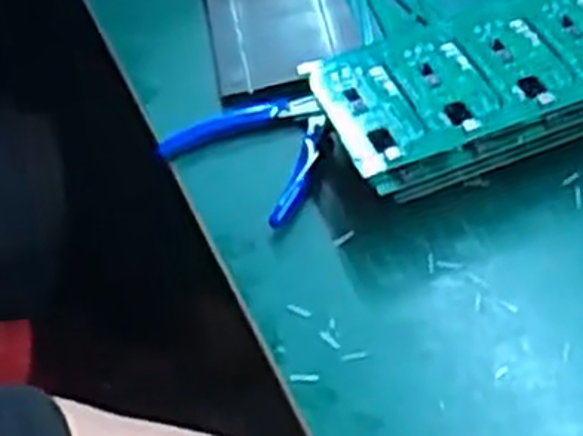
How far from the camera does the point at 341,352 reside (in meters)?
0.562

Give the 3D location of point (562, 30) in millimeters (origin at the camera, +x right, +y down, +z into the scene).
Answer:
(167, -116, 626)

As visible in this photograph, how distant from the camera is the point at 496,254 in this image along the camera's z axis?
1.956ft

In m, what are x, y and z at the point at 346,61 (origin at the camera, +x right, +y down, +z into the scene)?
(0.034, -0.096, 0.635)

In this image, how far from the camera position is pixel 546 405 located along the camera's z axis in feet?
1.719

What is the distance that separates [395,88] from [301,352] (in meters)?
0.167

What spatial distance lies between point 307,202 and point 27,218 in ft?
0.669

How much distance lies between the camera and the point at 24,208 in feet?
2.339

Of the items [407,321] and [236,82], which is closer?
[407,321]

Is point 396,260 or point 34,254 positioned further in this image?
point 34,254

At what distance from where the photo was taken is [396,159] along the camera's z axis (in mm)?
574

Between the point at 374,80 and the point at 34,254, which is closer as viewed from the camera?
the point at 374,80

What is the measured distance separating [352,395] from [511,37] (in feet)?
0.814

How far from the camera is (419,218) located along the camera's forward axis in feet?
2.038

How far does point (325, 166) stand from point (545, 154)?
13.8 cm

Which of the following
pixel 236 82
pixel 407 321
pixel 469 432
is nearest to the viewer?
pixel 469 432

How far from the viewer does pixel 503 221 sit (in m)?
0.613

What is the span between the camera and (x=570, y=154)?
0.623 metres

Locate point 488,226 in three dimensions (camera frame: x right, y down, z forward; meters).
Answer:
(0.119, 0.005, 0.614)

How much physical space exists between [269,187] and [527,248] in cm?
16.2

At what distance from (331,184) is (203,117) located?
10.2 cm

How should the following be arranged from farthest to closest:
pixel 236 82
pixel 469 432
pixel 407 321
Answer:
pixel 236 82, pixel 407 321, pixel 469 432

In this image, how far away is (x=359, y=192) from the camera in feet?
2.091
